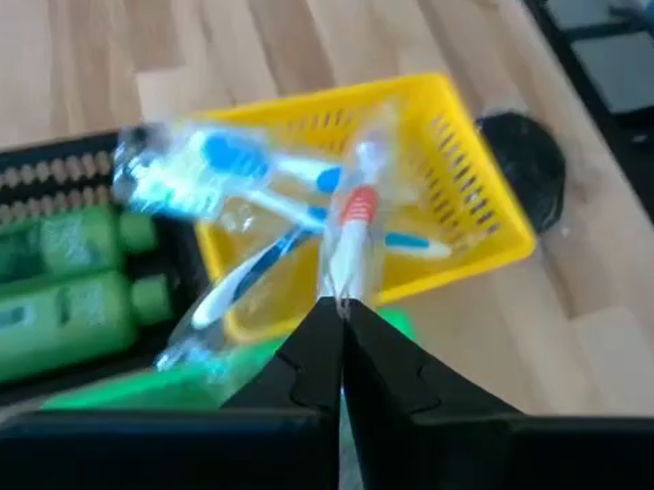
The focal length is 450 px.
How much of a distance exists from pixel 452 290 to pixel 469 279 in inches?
0.55

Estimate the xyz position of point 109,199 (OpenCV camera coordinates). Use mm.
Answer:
(-117, -24, 231)

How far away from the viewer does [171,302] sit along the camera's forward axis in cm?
21.5

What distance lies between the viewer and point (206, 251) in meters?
0.187

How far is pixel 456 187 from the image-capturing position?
0.258 meters

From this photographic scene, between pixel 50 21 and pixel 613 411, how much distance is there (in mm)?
429

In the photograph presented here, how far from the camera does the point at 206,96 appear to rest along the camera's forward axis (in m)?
0.290

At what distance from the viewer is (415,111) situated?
267 millimetres

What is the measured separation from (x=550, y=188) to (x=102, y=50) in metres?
0.313

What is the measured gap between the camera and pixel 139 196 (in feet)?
0.582

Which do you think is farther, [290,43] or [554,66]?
[554,66]

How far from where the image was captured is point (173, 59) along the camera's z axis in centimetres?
29.7

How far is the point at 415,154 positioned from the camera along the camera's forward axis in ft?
0.922

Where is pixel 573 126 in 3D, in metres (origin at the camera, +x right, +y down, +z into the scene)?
(0.182, -0.088, 0.341)

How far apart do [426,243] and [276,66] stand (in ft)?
0.554

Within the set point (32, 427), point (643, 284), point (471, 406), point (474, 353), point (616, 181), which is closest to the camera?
point (32, 427)

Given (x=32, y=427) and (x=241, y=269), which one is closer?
(x=32, y=427)

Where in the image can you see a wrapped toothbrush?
(353, 225)
